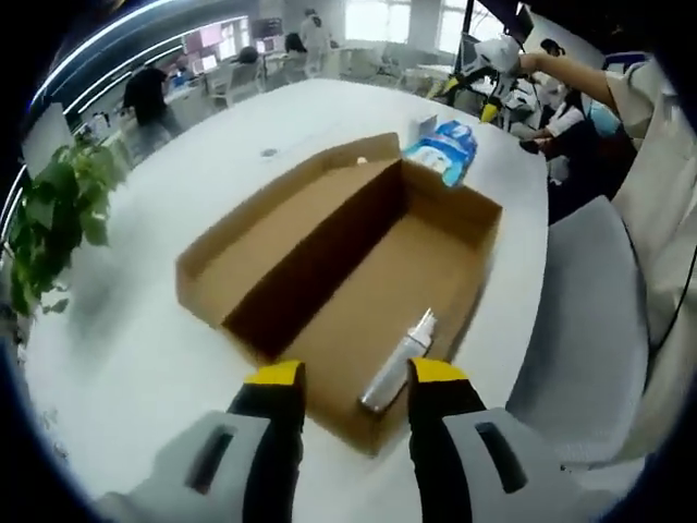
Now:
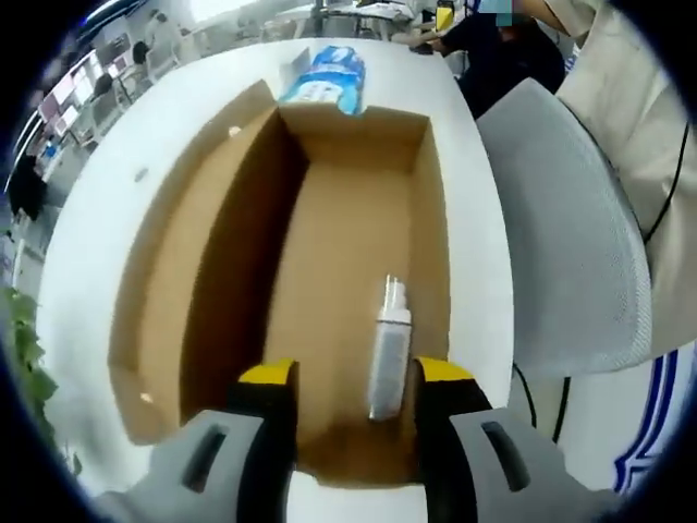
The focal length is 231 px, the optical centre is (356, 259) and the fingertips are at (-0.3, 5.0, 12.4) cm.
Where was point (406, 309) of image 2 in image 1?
[429, 337]
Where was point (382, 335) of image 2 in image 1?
[404, 346]
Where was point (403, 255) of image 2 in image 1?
[446, 300]
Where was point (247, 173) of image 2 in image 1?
[357, 201]
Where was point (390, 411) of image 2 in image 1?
[379, 404]
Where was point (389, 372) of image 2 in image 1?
[393, 374]
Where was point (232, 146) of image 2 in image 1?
[356, 171]
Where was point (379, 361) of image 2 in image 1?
[391, 364]
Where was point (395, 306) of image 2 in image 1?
[423, 331]
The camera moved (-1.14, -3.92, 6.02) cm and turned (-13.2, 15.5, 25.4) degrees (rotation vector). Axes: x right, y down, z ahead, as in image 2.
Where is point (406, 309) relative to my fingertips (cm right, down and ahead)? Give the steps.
In image 1: (429, 337)
Lens distortion: small
Corrected for the turn = (429, 337) rotated by (13.2, -15.5, -25.4) degrees = (377, 258)
Shift in y = 258 − 309 = -51 px
Pixels from centre = 258 − 259 = -1 px
Depth = (focal length × move down − pixels from centre × move ahead) ÷ shift = (231 × (-3.92) − (-1) × 6.02) ÷ (-51) = (-905.52 − (-6.02)) ÷ (-51) = -899.5 ÷ (-51) = 17.6 cm
Right of the camera ≈ 3.9 cm
Down from the camera ≈ 4.0 cm
Offset = (right, down, depth) − fingertips = (3.9, 4.0, 17.6) − (-0.3, 5.0, 12.4) = (4.2, -1.0, 5.2) cm
Would closing now pinch that exact spot? no
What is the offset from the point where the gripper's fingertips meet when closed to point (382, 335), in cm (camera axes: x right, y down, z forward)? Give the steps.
In image 1: (404, 346)
Lens distortion: small
Corrected for the turn = (404, 346) rotated by (13.2, -15.5, -25.4) degrees = (361, 275)
Shift in y = 275 − 335 = -60 px
Pixels from centre = 275 − 259 = 16 px
Depth = (focal length × move down − pixels from centre × move ahead) ÷ shift = (231 × (-3.92) − 16 × 6.02) ÷ (-60) = (-905.52 − 96.32) ÷ (-60) = -1001.84 ÷ (-60) = 16.7 cm
Right of the camera ≈ 2.0 cm
Down from the camera ≈ 5.7 cm
Offset = (right, down, depth) − fingertips = (2.0, 5.7, 16.7) − (-0.3, 5.0, 12.4) = (2.3, 0.7, 4.3) cm
Would closing now pinch that exact spot? no
